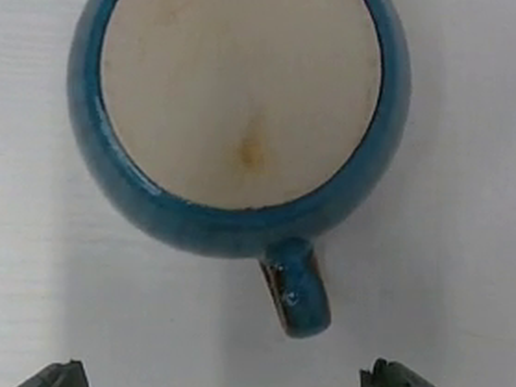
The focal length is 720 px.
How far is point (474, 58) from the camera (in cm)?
22.1
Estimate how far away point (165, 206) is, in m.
0.166
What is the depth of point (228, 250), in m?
0.178
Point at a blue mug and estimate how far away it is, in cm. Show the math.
Position in the image: (239, 62)
Edge pixels: (73, 42), (387, 162)
Apparent size = sqrt((387 - 73)^2 + (162 - 42)^2) = 336 px
Actual size ≈ 7.9 cm
Depth = focal length * actual size / apparent size = 720 * 7.9 / 336 = 16.9 cm
